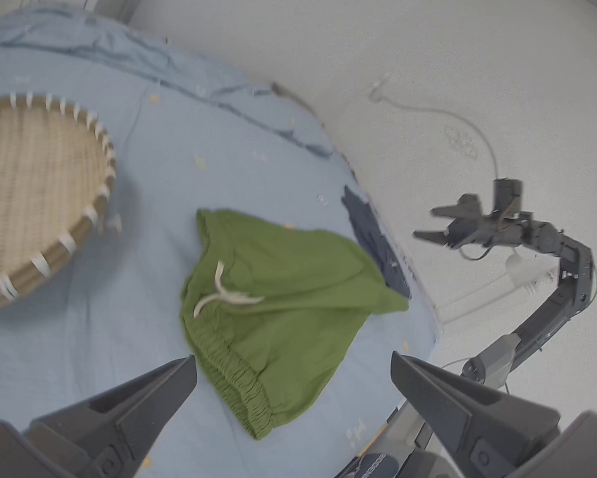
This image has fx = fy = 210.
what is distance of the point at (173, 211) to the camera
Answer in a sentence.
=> The camera is separated from the point at (173, 211) by 0.276 metres.
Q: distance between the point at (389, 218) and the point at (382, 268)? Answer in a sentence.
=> The estimated distance from the point at (382, 268) to the point at (389, 218) is 0.478 metres.
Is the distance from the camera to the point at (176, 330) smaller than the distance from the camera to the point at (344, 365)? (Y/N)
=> Y
